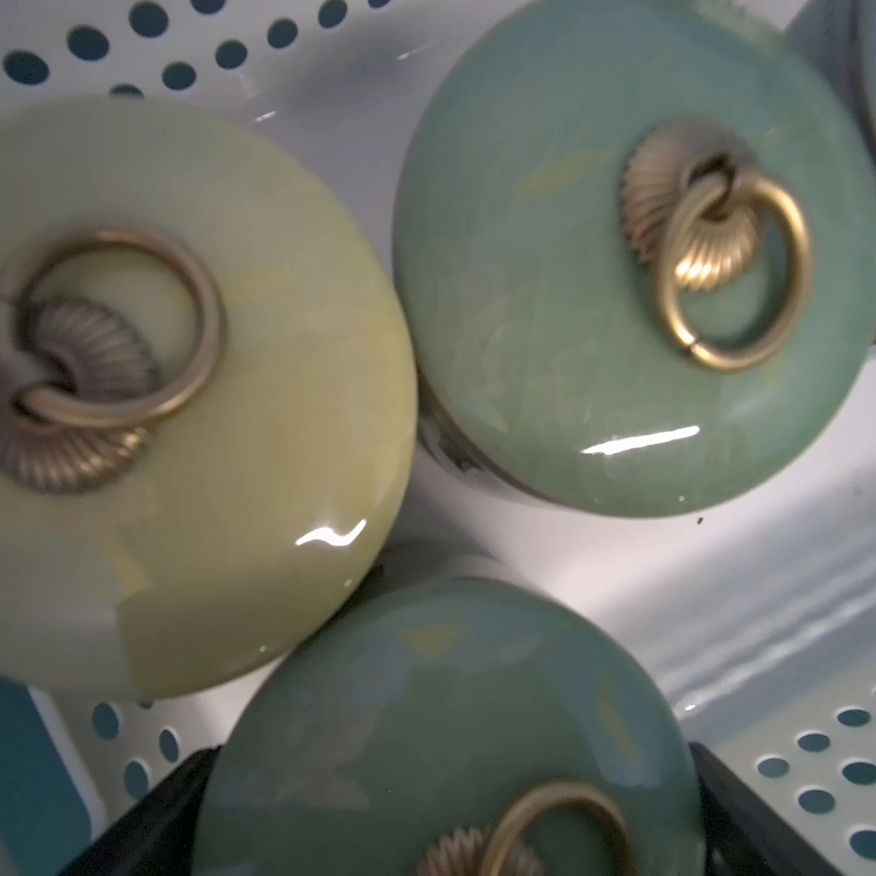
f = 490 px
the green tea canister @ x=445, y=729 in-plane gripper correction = 0.1 cm to the left; 3.0 cm up
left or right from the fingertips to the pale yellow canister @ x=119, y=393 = left
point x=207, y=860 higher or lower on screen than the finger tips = lower
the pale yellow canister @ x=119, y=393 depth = 5.8 cm
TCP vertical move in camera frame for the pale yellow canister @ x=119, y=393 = up
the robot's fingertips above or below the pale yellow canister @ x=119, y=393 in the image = below
